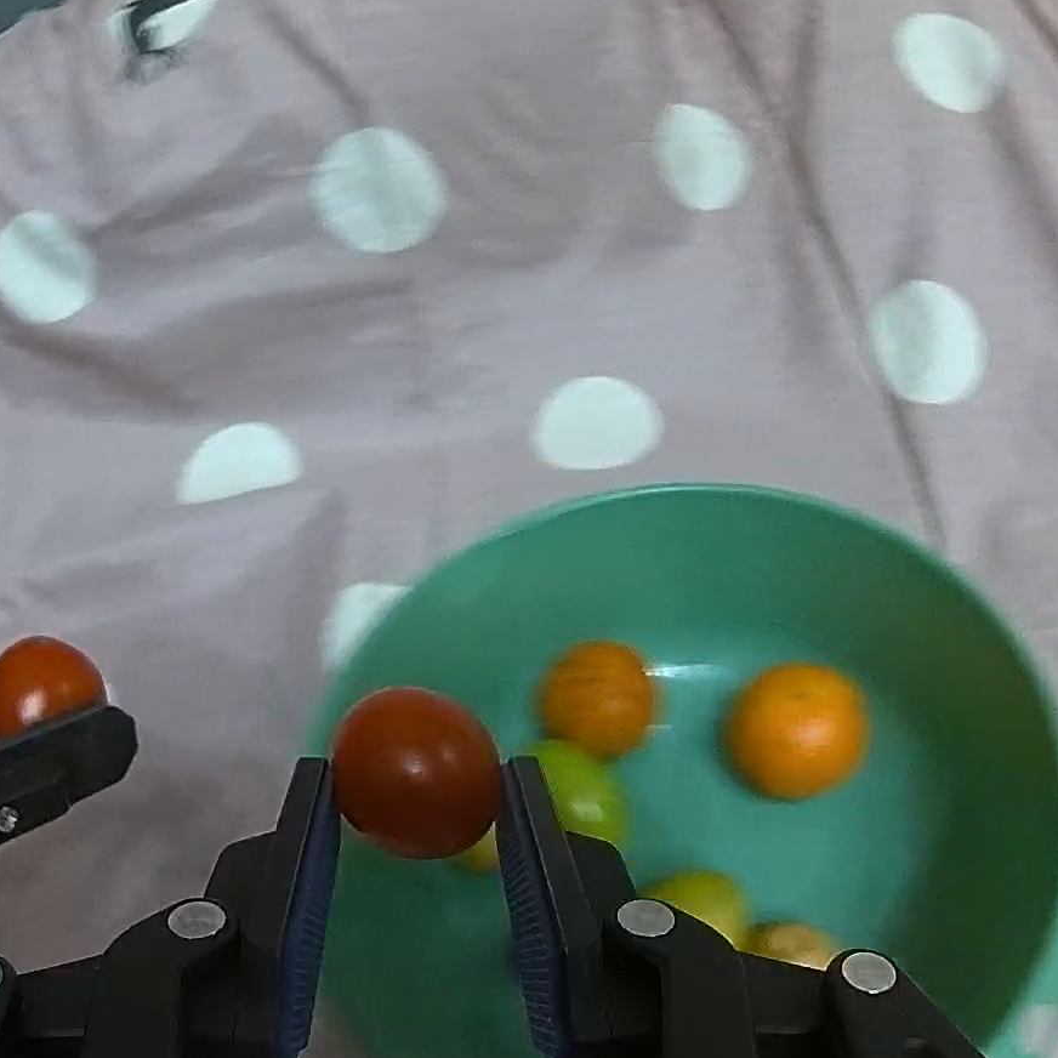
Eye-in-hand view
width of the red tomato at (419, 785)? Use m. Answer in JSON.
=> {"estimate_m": 0.026}
